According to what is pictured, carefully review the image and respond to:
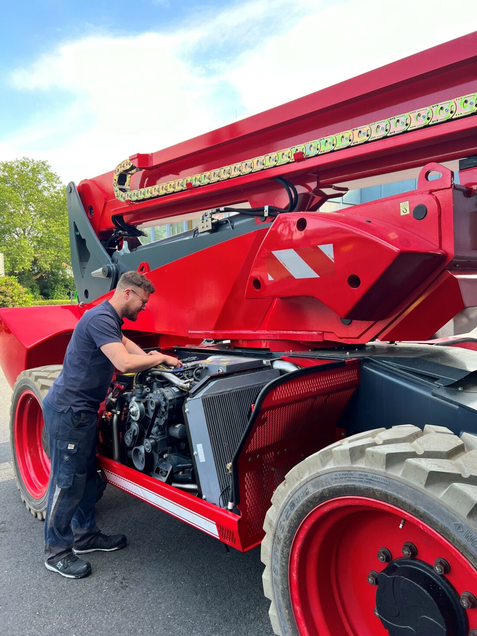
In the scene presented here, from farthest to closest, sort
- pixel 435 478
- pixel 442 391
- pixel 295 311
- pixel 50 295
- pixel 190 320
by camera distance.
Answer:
pixel 50 295, pixel 190 320, pixel 295 311, pixel 442 391, pixel 435 478

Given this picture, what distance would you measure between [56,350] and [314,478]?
314cm

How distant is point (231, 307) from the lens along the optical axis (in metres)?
3.18

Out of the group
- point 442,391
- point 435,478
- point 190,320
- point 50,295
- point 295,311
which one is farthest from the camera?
point 50,295

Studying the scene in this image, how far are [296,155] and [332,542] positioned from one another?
6.72 feet

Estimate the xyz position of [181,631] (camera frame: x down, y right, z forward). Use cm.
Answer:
(155, -28, 245)

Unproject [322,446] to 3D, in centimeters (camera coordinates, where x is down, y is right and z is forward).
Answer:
(68, 45, 261)

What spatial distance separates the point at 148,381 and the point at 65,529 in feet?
3.51

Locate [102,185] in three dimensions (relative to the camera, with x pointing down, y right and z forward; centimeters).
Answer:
(-120, -123, 447)

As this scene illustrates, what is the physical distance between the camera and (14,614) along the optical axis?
2.65m

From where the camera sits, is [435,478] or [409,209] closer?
[435,478]

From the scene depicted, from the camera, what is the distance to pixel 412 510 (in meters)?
1.63

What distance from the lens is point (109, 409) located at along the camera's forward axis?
340 centimetres

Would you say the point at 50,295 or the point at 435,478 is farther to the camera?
the point at 50,295

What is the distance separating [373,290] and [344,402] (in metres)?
0.60

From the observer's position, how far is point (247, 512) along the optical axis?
7.44 feet

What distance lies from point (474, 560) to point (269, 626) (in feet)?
4.56

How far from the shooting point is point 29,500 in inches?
152

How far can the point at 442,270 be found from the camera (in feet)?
7.40

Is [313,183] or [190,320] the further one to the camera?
[190,320]

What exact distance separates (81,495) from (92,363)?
85 centimetres

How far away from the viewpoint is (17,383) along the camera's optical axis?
4.17 meters

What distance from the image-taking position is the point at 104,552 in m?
3.28
